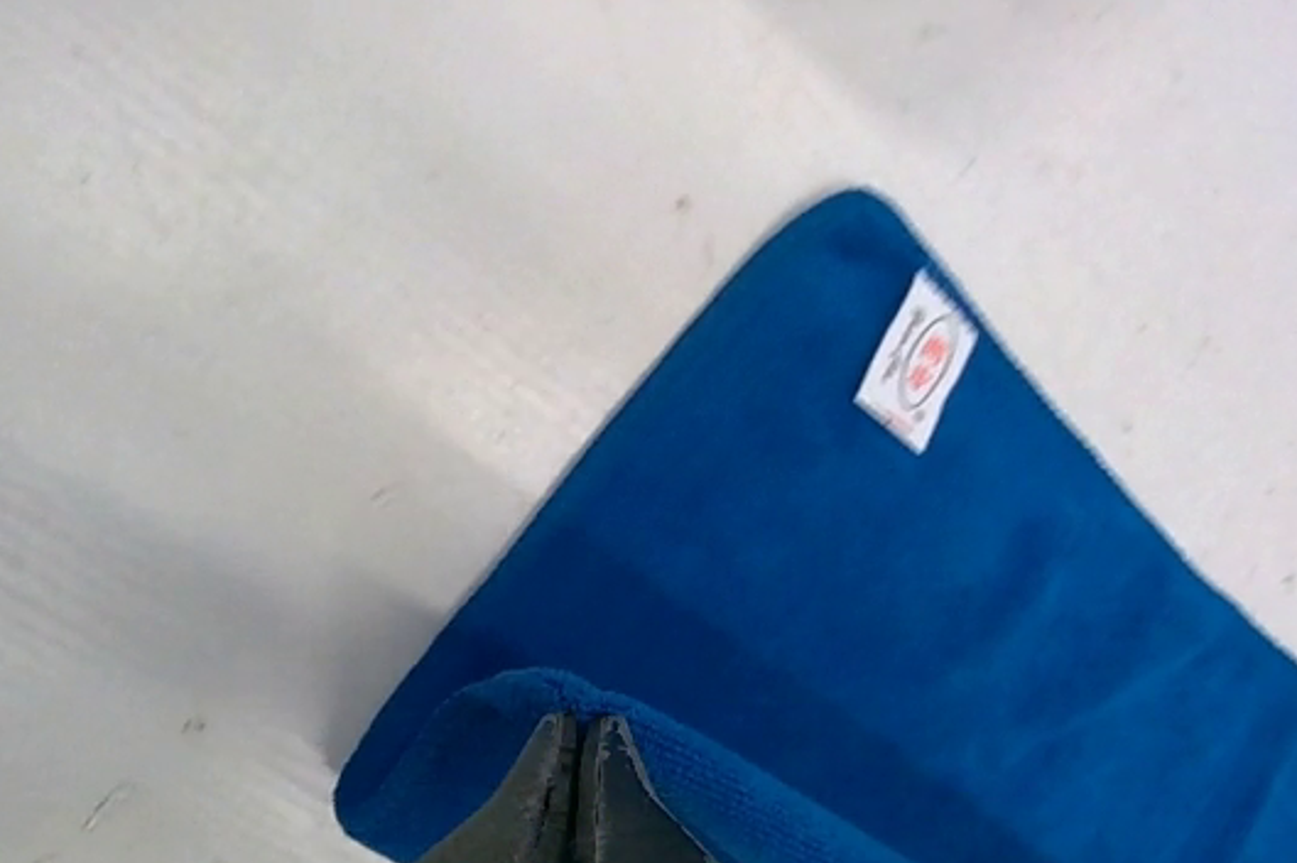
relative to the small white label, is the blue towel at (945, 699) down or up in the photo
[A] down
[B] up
A
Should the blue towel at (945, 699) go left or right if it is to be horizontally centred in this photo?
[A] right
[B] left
B
